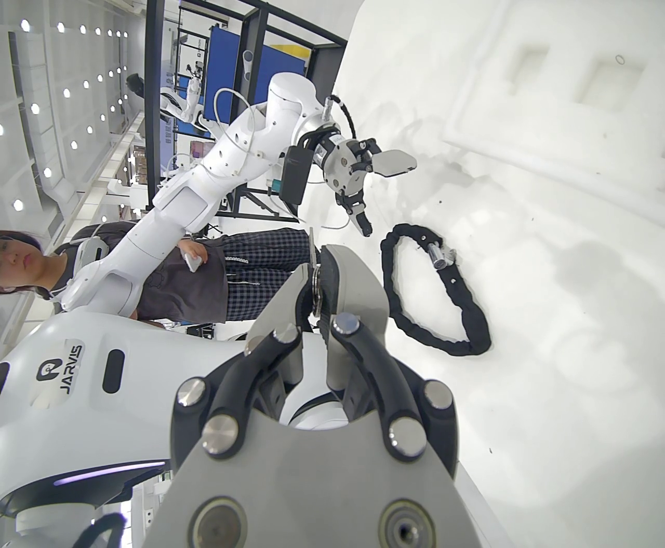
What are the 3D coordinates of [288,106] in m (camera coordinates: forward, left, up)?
(0.374, 0.052, 0.247)

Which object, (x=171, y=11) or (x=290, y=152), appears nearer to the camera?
(x=290, y=152)

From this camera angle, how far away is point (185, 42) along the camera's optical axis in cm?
393.0

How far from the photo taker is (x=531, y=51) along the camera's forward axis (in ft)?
0.83

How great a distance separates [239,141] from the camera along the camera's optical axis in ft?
1.34

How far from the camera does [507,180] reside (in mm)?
311

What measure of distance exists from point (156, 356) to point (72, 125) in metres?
6.96

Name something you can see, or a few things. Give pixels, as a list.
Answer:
- key (311, 246)

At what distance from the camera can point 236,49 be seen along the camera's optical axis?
5.805ft

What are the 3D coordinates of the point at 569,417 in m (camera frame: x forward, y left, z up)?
(0.256, -0.287, -0.173)

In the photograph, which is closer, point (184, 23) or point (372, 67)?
point (372, 67)

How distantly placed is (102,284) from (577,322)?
30.58 inches

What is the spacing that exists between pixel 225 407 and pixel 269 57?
2.52 meters

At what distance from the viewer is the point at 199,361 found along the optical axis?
1.491 ft

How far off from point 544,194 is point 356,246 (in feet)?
1.19

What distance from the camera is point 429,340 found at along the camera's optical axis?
40.0cm

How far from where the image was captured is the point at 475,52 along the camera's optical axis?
328 mm

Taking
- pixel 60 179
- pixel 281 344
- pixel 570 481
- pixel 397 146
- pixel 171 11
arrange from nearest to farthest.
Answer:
1. pixel 281 344
2. pixel 570 481
3. pixel 397 146
4. pixel 171 11
5. pixel 60 179
